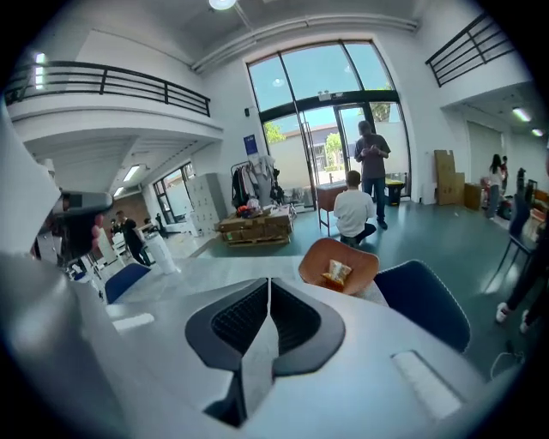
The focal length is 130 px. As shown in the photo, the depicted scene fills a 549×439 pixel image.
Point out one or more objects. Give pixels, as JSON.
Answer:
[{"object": "orange bowl", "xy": [338, 261]}]

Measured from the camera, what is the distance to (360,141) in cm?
160.1

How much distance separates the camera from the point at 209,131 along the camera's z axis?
2519 mm

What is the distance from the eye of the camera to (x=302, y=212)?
324.0 cm

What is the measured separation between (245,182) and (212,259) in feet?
7.323

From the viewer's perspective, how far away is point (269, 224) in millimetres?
1995

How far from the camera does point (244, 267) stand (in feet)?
1.814

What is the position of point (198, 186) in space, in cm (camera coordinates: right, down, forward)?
(-196.7, -78.3, 316.5)

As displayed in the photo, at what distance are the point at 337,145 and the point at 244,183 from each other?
2274 mm

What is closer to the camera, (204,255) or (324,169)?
(204,255)

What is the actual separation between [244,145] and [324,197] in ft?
7.574

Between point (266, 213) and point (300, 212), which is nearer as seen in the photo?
point (266, 213)

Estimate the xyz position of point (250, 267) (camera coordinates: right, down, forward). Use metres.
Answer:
(-0.094, 0.227, 0.547)

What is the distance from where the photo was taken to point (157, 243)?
528 millimetres

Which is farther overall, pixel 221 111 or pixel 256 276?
pixel 221 111

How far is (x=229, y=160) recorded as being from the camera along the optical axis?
313.3cm

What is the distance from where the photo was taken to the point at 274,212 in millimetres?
2120

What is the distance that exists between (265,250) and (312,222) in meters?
1.170
